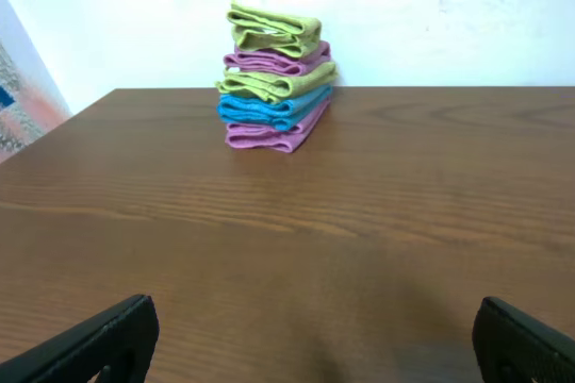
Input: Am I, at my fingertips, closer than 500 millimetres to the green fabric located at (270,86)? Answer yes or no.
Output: yes
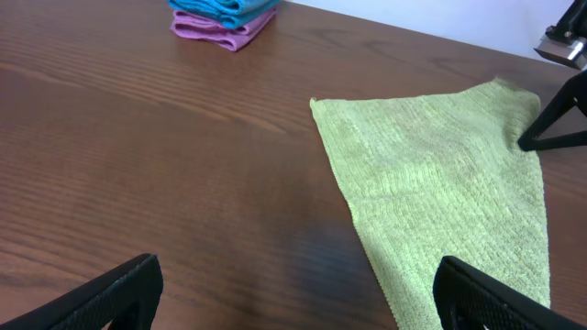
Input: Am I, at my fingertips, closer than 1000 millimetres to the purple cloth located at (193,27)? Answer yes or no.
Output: yes
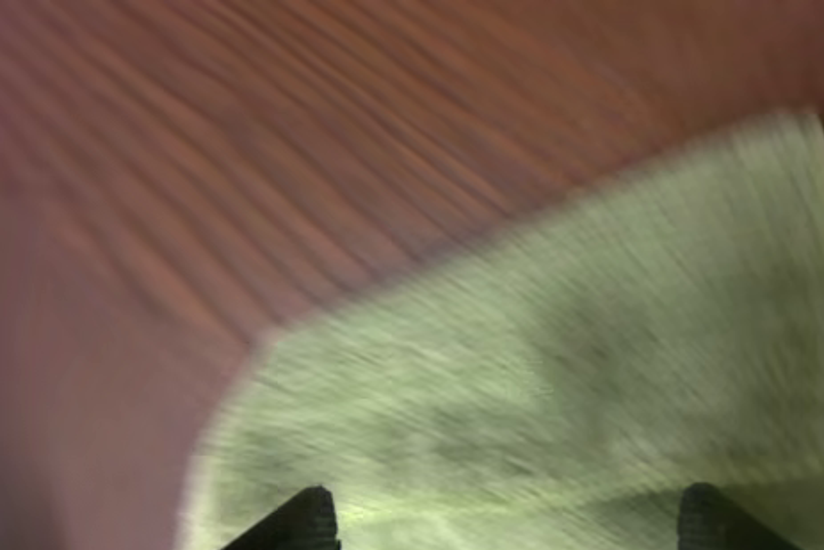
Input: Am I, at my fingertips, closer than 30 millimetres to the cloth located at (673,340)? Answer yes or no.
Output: no
